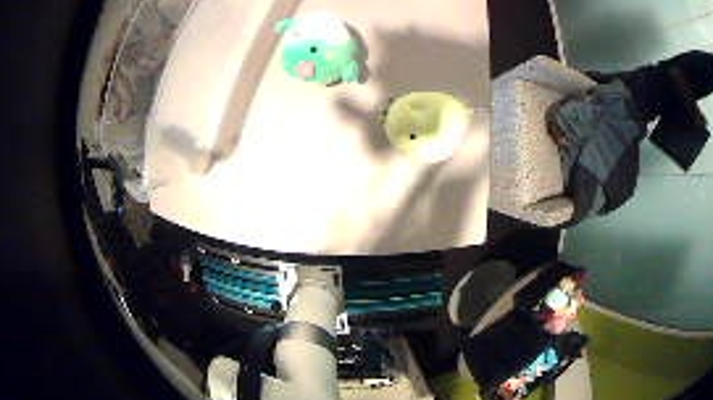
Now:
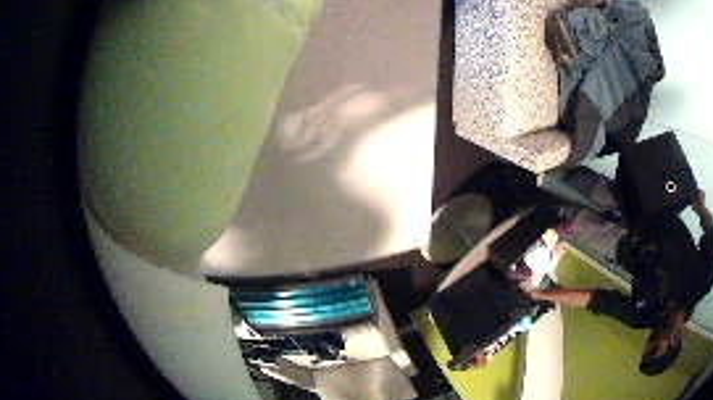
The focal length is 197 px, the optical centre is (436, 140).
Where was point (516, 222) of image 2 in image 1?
[538, 274]
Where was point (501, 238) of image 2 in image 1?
[525, 287]
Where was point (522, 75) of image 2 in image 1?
[533, 158]
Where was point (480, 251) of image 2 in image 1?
[506, 300]
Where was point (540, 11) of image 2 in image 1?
[541, 109]
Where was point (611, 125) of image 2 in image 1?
[607, 184]
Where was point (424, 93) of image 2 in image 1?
[485, 173]
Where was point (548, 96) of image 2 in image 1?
[553, 171]
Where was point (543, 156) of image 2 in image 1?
[553, 216]
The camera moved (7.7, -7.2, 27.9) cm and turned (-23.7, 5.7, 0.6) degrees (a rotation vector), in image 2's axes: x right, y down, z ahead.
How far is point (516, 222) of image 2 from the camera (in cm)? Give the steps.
Same point in image 1: (538, 274)
Lens distortion: too large to triangulate
Depth by eye ≈ 84.5 cm
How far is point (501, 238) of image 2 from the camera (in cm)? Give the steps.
Same point in image 1: (525, 287)
Lens distortion: too large to triangulate
Depth by eye ≈ 78.7 cm
